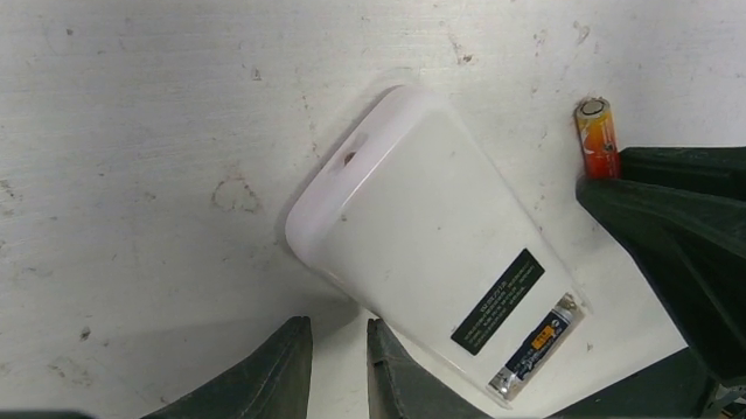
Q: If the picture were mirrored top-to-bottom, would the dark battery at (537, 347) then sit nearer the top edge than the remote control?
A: yes
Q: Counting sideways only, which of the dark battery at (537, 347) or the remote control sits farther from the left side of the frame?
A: the dark battery
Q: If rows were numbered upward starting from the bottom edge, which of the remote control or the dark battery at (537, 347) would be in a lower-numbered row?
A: the dark battery
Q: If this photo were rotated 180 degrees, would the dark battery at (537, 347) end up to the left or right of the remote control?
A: left
